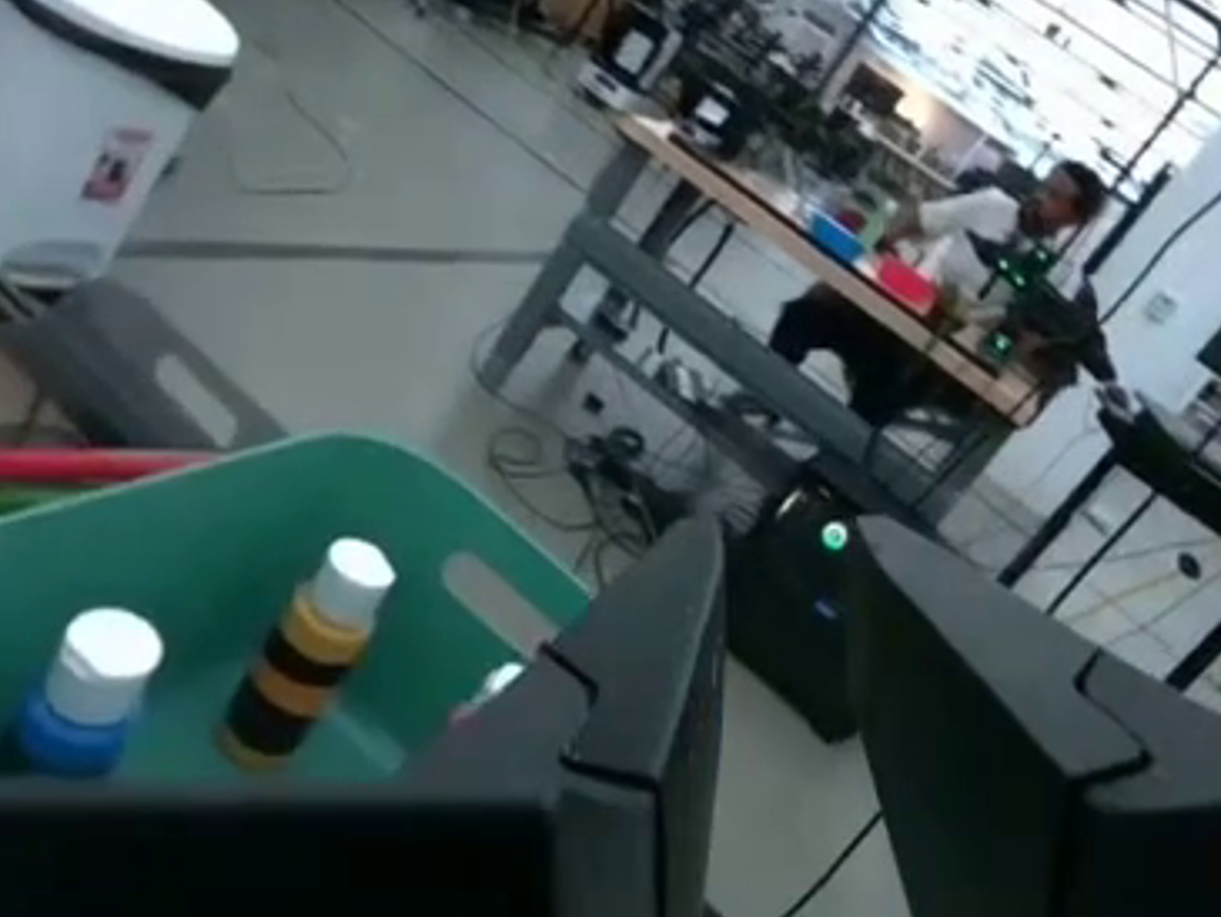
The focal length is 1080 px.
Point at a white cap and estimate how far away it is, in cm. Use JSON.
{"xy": [108, 657], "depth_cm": 31.0}
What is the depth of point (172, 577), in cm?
38.3
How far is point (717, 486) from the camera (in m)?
3.07
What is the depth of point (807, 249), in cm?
260.0
